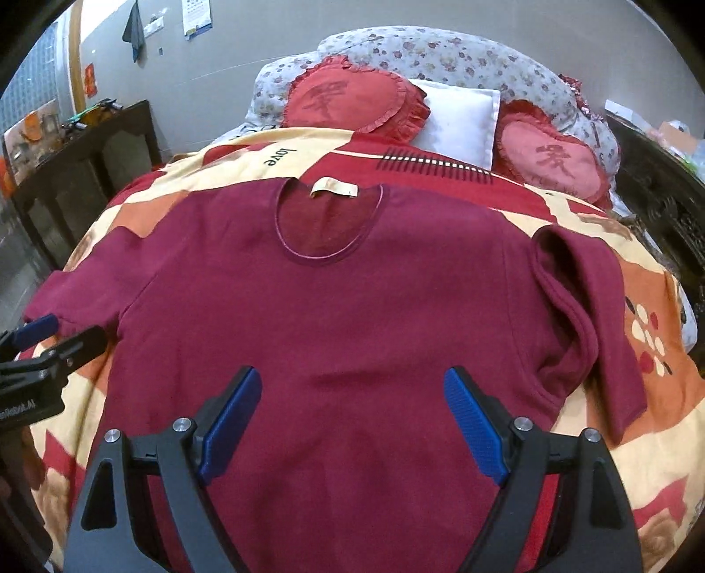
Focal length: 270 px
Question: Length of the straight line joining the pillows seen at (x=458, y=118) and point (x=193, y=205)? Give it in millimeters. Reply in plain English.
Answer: The 3D distance between the pillows seen at (x=458, y=118) and point (x=193, y=205) comes to 637 millimeters.

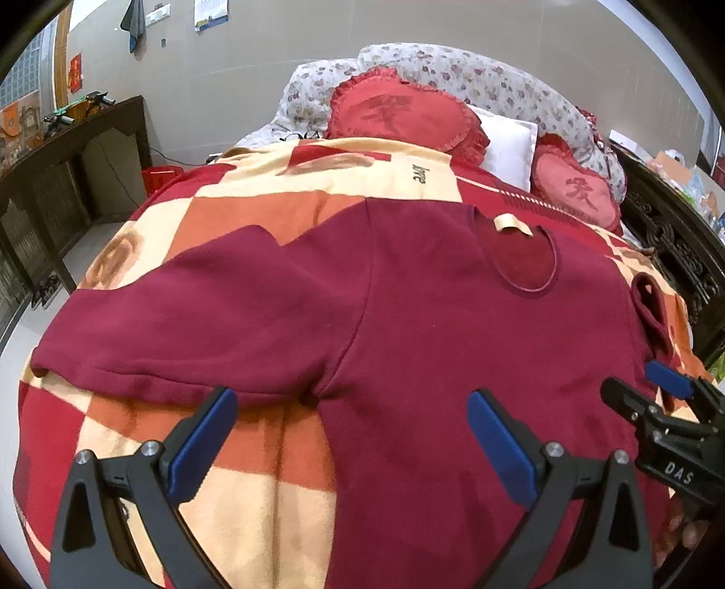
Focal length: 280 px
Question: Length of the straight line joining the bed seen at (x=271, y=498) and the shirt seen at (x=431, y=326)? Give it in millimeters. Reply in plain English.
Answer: The 3D distance between the bed seen at (x=271, y=498) and the shirt seen at (x=431, y=326) comes to 161 millimeters.

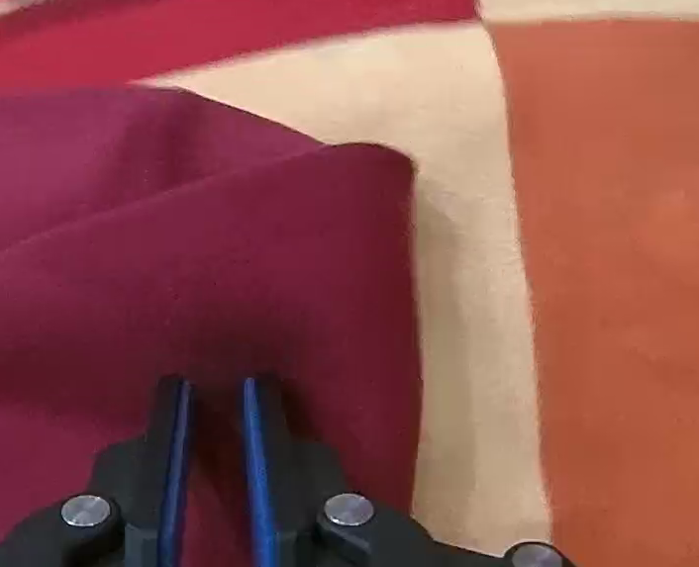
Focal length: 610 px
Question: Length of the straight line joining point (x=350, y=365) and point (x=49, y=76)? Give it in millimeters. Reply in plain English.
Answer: The 3D distance between point (x=350, y=365) and point (x=49, y=76) comes to 179 millimeters.

